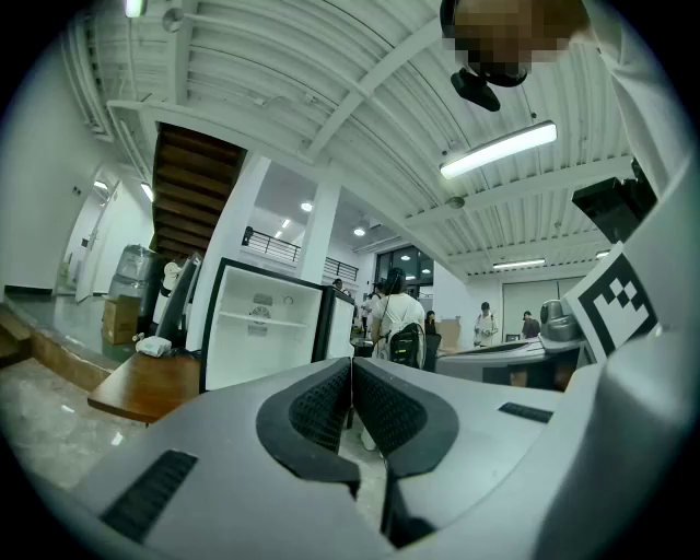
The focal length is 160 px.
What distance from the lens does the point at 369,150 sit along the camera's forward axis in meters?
1.677

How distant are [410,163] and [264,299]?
2.154 m

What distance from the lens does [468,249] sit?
3.458 meters

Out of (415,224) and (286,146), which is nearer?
(286,146)

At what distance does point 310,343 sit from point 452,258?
4.307 metres

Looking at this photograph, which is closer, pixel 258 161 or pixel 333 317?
pixel 333 317

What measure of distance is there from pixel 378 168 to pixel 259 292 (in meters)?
2.096

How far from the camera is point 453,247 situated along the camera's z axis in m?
3.546

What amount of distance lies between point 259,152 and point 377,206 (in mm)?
1767

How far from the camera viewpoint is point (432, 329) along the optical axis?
2696 mm

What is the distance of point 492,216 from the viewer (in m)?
2.142

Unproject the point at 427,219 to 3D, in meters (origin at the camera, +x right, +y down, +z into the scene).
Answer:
(1.275, -0.978, 2.504)

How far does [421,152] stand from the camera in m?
1.543

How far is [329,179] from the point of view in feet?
6.195

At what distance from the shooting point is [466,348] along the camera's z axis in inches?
176.09

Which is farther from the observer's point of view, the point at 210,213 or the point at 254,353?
the point at 210,213

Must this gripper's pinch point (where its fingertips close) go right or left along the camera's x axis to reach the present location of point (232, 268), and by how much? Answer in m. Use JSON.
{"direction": "left", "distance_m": 0.437}

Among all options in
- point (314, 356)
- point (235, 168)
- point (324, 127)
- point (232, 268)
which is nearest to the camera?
point (232, 268)

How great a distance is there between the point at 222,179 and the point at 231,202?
1066 millimetres

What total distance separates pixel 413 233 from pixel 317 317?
2.783m

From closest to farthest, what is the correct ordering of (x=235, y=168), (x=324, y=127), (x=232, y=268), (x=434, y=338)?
(x=232, y=268) < (x=324, y=127) < (x=235, y=168) < (x=434, y=338)

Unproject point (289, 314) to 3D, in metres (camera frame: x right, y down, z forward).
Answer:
(-0.324, 0.194, 0.840)

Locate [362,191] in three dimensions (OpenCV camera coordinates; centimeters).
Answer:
(17.9, -123.9, 220.2)

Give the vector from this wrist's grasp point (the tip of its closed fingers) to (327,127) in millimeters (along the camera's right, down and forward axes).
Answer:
(-240, -1611, 1233)

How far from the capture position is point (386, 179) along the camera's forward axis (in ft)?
6.870

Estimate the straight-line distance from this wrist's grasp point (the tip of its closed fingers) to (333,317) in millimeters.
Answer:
637

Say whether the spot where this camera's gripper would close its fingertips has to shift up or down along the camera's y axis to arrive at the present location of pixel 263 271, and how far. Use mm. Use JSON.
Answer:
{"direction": "up", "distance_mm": 78}
